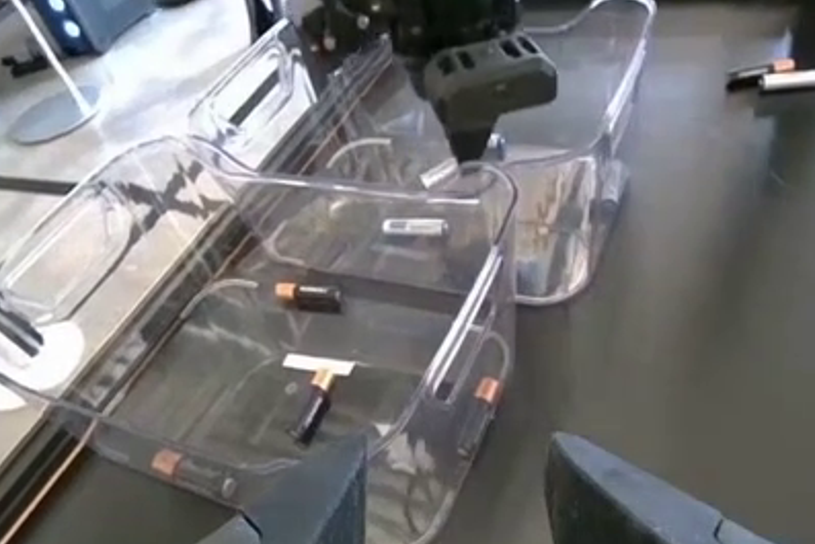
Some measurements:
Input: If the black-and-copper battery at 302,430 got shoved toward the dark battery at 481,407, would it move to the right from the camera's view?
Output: yes
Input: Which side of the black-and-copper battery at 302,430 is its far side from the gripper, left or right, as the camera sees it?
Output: left
